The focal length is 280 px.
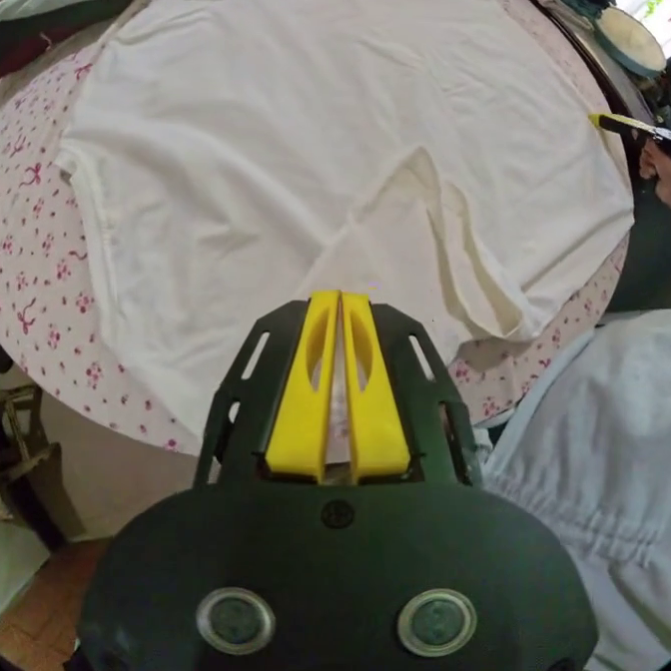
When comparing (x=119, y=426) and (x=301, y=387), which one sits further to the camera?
(x=119, y=426)

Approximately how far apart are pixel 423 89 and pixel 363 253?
17.4 centimetres

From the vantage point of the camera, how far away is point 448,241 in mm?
186

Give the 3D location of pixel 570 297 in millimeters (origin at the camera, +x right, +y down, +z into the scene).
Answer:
(227, -29, 212)

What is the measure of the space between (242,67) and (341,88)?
0.288 feet

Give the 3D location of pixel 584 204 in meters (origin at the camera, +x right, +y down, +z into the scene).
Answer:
(0.279, -0.134, 0.212)

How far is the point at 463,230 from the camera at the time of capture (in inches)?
7.40

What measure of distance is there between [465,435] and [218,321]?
0.476 feet

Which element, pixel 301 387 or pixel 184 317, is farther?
pixel 184 317

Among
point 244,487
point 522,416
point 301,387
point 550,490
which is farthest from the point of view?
point 522,416

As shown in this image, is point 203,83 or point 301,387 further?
point 203,83

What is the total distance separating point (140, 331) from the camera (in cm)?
15.5

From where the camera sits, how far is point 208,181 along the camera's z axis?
0.155 m

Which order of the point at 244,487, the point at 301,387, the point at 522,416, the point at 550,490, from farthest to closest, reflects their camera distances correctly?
the point at 522,416
the point at 550,490
the point at 301,387
the point at 244,487

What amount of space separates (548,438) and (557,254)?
165 millimetres

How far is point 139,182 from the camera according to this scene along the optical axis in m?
0.148

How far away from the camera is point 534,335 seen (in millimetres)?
201

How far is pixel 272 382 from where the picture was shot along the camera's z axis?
0.081 meters

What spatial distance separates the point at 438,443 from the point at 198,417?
5.94 inches

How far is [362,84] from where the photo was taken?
0.170m

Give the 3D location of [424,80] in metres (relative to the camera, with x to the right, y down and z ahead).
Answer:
(0.083, -0.230, 0.179)

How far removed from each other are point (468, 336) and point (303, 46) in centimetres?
28.7

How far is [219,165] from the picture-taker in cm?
15.5
